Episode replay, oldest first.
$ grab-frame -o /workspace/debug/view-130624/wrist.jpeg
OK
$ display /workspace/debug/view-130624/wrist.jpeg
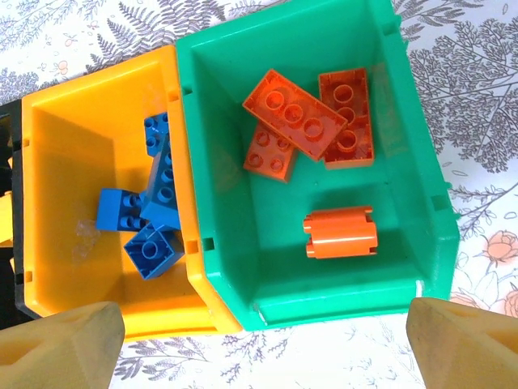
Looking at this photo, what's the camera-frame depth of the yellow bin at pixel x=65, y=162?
Somewhere near 22.9 cm.

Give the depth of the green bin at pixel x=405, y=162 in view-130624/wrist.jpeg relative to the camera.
16.3 cm, roughly.

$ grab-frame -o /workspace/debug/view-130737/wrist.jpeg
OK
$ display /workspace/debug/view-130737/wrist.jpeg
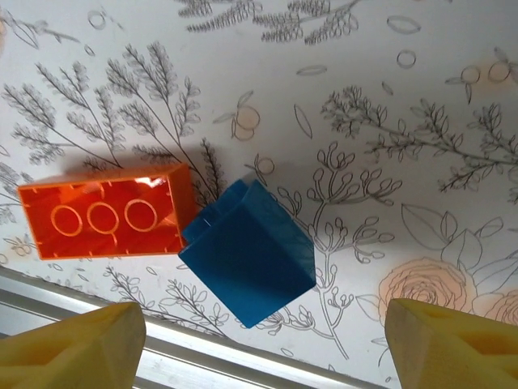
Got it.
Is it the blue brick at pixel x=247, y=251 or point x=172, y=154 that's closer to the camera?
The closer one is the blue brick at pixel x=247, y=251.

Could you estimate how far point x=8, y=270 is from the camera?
It's about 16.1 cm away.

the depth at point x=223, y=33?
Its depth is about 11.6 cm.

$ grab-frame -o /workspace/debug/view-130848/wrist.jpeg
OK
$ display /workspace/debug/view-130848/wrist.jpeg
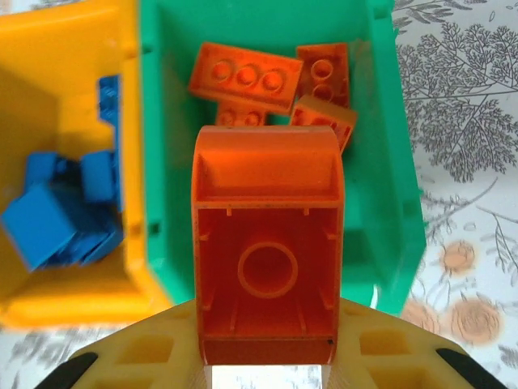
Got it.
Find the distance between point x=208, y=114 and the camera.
21.4 cm.

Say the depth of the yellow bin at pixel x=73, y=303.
The depth is 18.1 cm.

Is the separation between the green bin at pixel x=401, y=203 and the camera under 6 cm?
No

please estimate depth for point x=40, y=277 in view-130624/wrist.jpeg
Approximately 19.3 cm.

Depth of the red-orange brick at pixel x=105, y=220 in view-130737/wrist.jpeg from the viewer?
12.6 cm or so.

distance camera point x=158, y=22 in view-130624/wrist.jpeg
It's about 29.3 cm away.

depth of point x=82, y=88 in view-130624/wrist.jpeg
That's 20.5 cm.

